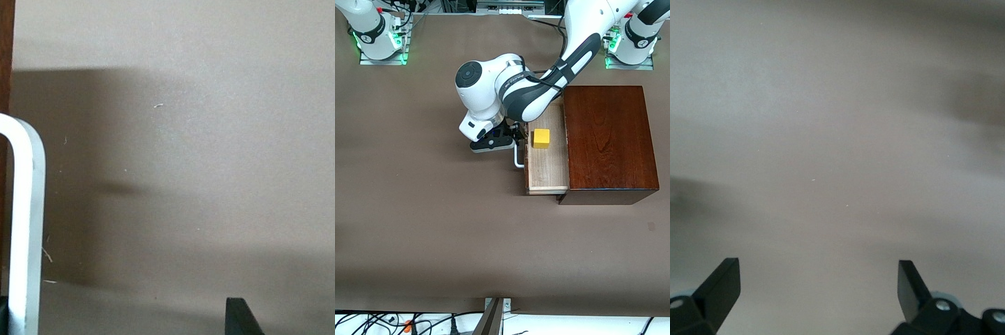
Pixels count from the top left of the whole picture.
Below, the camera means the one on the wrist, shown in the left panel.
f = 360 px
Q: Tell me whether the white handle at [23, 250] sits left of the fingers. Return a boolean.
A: True
